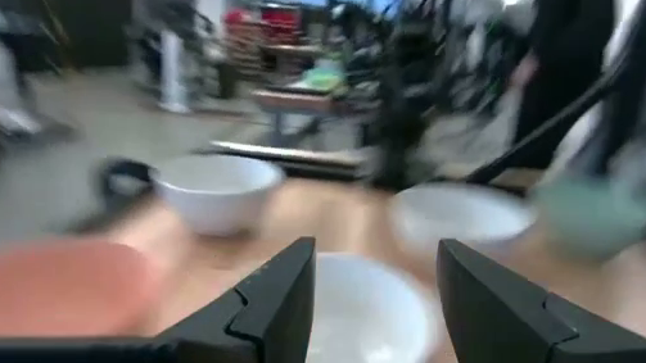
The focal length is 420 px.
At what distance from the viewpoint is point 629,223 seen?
48.2 centimetres

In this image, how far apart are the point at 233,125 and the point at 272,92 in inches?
120.62

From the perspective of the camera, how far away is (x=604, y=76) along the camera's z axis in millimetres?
671

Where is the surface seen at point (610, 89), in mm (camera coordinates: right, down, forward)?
(472, -152, 653)

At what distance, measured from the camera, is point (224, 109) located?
5412 mm

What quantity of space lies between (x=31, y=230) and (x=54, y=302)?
94.06 inches

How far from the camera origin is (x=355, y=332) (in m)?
0.348

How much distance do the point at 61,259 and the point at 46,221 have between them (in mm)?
2472

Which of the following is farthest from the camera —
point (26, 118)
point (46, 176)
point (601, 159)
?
point (26, 118)

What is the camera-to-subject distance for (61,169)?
3.237 metres

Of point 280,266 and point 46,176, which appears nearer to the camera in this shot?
point 280,266

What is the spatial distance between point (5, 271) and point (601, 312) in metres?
0.552

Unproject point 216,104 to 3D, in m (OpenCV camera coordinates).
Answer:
(-1.356, -0.983, 5.422)

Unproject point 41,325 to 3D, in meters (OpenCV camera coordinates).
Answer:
(-0.223, 0.115, 0.339)

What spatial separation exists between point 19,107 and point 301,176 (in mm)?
4147

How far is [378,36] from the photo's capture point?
0.578 m

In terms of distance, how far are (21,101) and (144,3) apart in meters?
1.921

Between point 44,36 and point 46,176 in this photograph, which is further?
point 44,36

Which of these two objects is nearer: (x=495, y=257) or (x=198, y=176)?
(x=495, y=257)

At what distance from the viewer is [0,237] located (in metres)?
2.214

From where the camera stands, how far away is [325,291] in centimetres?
36.0

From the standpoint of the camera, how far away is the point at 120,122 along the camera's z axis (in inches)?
180.67

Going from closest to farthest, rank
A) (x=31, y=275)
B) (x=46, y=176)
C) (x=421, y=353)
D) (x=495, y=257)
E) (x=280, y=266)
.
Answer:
(x=280, y=266) → (x=421, y=353) → (x=31, y=275) → (x=495, y=257) → (x=46, y=176)
